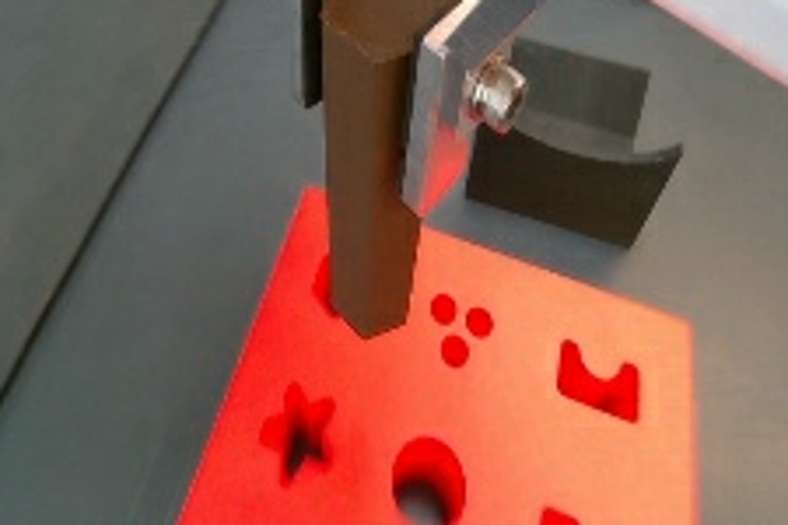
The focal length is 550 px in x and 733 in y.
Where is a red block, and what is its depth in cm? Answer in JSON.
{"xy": [502, 481], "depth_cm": 26.4}
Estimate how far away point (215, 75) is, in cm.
46.8
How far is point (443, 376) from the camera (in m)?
0.289
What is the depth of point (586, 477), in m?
0.265
